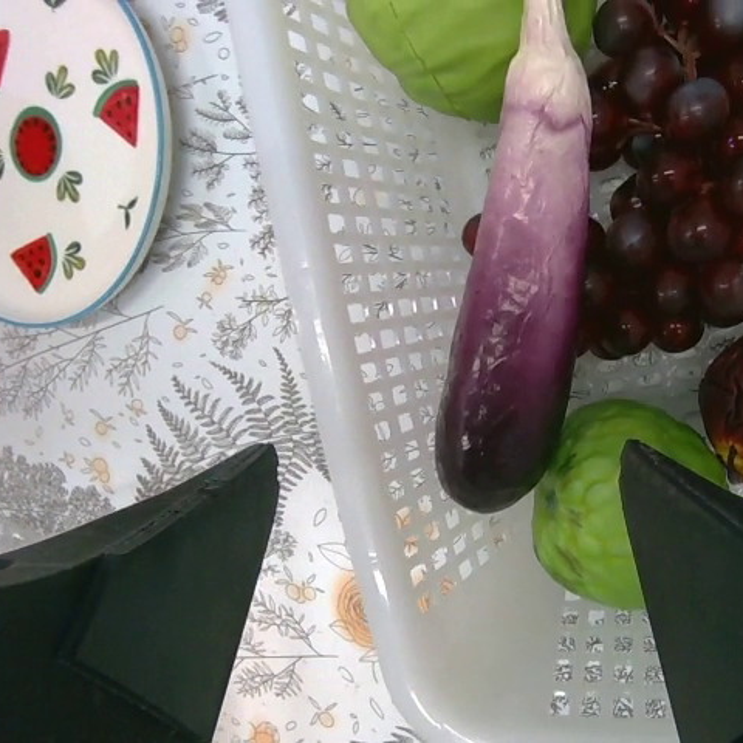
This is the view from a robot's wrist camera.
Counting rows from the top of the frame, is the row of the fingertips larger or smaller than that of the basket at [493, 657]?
smaller
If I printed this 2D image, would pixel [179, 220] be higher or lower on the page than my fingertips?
higher
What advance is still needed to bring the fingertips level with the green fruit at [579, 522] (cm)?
1.5 cm
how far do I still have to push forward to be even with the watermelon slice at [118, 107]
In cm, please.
24.2 cm
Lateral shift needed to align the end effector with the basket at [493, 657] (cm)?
right: 1.6 cm
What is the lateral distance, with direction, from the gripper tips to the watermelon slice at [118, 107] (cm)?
left: 18.3 cm
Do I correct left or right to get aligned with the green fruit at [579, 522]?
right
